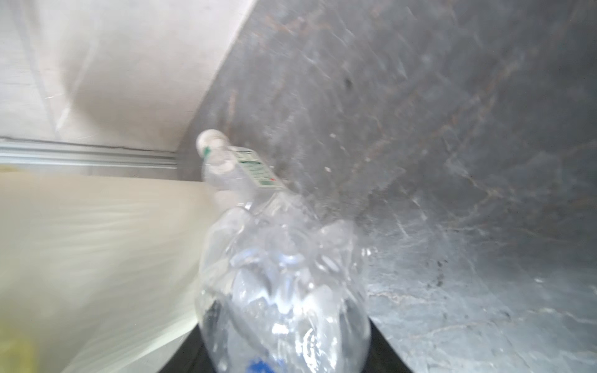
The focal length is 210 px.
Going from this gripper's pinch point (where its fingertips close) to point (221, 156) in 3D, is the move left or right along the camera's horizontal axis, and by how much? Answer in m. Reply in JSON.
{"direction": "left", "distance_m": 0.067}

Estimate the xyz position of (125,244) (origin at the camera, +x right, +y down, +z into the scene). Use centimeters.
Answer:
(-17.2, 5.8, 22.4)

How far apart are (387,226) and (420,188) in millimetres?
31

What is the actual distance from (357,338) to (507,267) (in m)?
0.089

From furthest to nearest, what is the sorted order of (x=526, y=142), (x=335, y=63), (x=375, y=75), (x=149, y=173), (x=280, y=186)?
(x=149, y=173) > (x=280, y=186) > (x=335, y=63) > (x=375, y=75) > (x=526, y=142)

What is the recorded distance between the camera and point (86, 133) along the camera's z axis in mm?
463

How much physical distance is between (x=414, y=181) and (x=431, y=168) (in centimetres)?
1.2

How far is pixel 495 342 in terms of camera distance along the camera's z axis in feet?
0.343

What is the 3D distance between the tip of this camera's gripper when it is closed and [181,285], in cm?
21.2

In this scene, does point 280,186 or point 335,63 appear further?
point 280,186

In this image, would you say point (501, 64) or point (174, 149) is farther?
point (174, 149)

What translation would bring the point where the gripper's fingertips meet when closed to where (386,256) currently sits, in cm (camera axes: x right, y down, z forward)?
(7.1, -0.5, 5.0)

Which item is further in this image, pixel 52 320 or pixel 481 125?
pixel 52 320

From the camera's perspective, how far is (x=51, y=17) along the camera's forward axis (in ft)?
0.842

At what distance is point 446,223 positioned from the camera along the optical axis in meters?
0.119

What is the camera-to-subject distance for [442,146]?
0.119 metres

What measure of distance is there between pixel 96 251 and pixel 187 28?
0.294m

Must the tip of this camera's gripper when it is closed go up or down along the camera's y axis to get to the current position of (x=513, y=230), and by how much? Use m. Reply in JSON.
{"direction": "up", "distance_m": 0.031}

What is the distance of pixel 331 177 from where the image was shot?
17.8cm

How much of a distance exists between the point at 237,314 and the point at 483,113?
0.465ft

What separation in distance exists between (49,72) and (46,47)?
0.048m

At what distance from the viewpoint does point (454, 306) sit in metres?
0.117

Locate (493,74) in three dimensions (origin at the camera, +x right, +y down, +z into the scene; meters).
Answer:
(0.103, -0.052, 0.103)

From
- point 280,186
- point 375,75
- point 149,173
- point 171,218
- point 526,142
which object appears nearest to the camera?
point 526,142

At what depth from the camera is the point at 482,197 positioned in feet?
0.351

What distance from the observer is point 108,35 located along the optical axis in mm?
289

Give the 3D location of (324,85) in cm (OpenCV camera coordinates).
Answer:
(3.4, -8.3, 18.1)
